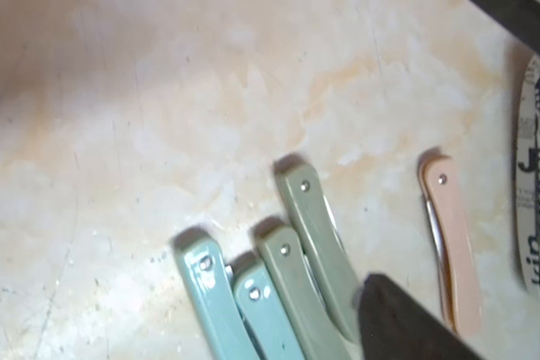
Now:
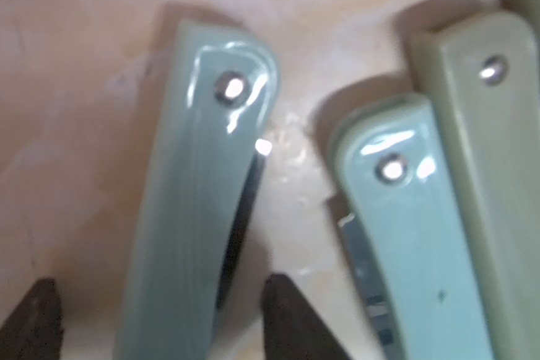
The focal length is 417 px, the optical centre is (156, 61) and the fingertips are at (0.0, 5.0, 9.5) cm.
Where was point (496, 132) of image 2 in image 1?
[289, 274]
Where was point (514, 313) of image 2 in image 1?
[312, 351]
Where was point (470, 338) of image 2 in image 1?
out of view
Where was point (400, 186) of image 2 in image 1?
[259, 301]
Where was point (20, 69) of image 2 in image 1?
[109, 258]
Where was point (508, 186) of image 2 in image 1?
[299, 296]
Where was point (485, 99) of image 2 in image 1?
[283, 261]
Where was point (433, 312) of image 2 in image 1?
[281, 354]
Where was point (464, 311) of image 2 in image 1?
[294, 353]
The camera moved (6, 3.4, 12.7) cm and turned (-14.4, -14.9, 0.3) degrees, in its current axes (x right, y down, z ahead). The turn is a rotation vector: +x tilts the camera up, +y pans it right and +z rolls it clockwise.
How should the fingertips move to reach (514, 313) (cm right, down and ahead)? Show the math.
Match in image 1: (312, 351)
Lens distortion: small
Without the rotation = (312, 351) rotated by (14.4, 14.9, -0.3) degrees = (421, 241)
Parallax in x = 421 - 514 = -93 px
Pixels from centre = 421 - 156 = 265 px
Depth = (focal length · move right - pixels from centre · move ahead) / parallax = (417 · 6 - 265 · 12.7) / (-93) = (2502 - 3365.5) / (-93) = -863.5 / (-93) = 9.3 cm
Right of the camera ≈ 8.1 cm
Down from the camera ≈ 5.3 cm
From the fingertips = (right, down, depth) - fingertips = (8.1, 5.3, 9.3) - (0.0, 5.0, 9.5) = (8.1, 0.3, -0.2) cm
Is that point where the fingertips would close? no
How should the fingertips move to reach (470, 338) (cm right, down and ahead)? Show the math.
Match in image 1: out of view, so can't triangulate
Depth ≈ 9.1 cm
Right of the camera ≈ 6.9 cm
Down from the camera ≈ 5.6 cm
From the fingertips = (right, down, depth) - fingertips = (6.9, 5.6, 9.1) - (0.0, 5.0, 9.5) = (6.9, 0.6, -0.4) cm
Is that point where the fingertips would close? no
